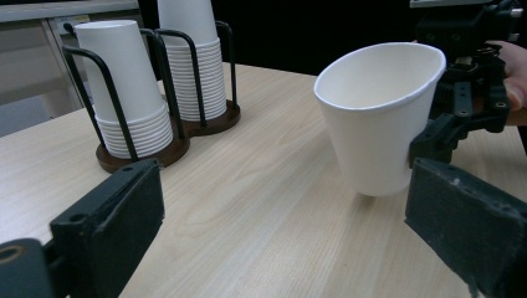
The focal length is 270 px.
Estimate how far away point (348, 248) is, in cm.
20.9
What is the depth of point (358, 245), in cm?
21.2
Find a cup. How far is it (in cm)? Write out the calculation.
Location: (375, 86)
Endpoints: (347, 179), (390, 42)
Size in pixels = √((390 − 347)² + (179 − 42)²) = 144 px
Real size ≈ 10.2 cm
Depth = focal length × real size / size in pixels = 270 × 10.2 / 144 = 19.1 cm
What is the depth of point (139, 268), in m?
0.196
